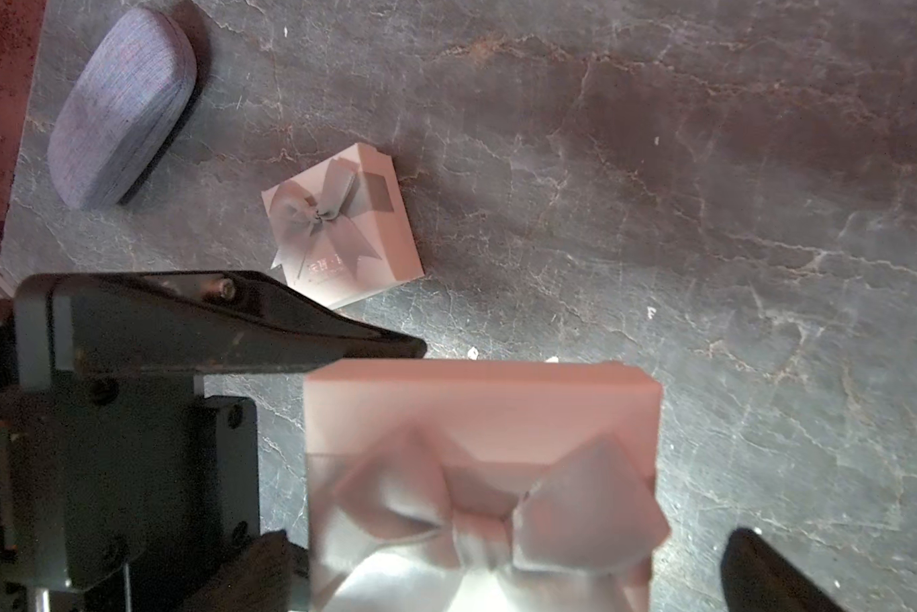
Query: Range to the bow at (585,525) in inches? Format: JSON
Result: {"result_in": 3.3}
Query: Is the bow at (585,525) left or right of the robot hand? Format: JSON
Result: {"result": "right"}
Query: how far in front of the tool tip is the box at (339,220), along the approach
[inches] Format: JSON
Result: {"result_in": 7.0}
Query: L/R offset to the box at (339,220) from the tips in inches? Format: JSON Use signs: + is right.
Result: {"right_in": -3.5}
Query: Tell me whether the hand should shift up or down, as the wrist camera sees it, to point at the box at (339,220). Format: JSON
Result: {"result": "up"}
